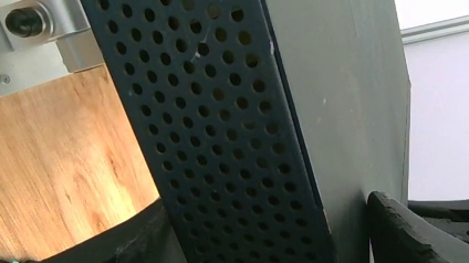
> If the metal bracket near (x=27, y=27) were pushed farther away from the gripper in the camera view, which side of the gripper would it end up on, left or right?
left
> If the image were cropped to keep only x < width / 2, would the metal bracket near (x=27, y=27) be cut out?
no
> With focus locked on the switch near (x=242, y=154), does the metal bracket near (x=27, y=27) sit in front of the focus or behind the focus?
behind the focus
